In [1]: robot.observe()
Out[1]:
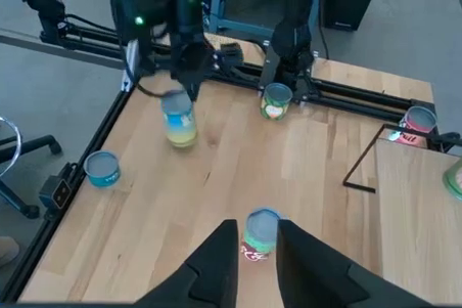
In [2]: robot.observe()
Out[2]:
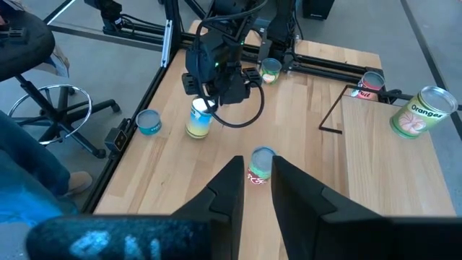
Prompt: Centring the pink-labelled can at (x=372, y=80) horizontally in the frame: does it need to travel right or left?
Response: left

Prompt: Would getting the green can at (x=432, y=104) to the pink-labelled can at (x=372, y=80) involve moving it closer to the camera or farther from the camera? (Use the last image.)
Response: farther

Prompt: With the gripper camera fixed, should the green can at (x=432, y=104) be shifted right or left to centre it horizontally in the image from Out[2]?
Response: left

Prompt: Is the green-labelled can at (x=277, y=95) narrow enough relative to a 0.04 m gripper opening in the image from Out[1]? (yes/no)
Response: No.

